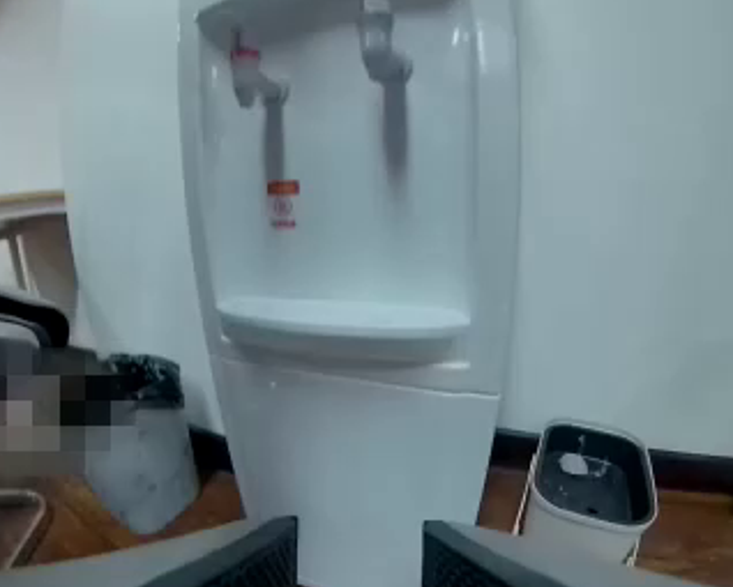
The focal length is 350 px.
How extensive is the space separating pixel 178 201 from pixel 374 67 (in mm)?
481

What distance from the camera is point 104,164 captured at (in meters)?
0.639

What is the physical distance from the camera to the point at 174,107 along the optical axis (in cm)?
54.1

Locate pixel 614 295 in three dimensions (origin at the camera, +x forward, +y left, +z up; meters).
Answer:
(0.515, -0.414, 0.008)

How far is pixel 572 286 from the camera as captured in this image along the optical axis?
0.537 metres

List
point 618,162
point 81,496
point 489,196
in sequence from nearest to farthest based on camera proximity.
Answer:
point 489,196
point 618,162
point 81,496

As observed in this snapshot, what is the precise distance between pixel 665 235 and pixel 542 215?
210 millimetres

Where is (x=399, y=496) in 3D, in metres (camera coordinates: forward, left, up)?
(0.305, -0.034, -0.200)

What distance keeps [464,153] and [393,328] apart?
0.448ft

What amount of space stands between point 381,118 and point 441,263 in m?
0.125

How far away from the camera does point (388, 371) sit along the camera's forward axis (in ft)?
0.897

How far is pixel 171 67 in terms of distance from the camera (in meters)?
0.530

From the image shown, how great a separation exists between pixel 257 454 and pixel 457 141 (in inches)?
14.83

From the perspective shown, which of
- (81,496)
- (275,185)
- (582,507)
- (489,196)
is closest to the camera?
(489,196)

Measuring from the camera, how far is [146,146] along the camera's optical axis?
1.906 ft

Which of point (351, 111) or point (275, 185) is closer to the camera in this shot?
point (351, 111)

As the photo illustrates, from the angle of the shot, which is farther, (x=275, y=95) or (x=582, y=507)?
(x=582, y=507)

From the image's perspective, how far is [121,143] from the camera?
0.608 metres

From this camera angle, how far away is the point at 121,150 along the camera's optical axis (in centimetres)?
61.2

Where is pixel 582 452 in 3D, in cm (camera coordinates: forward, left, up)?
(50.3, -37.7, -26.4)

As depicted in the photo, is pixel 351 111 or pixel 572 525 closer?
pixel 351 111

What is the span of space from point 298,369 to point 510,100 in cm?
26.7

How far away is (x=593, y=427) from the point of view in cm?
50.8
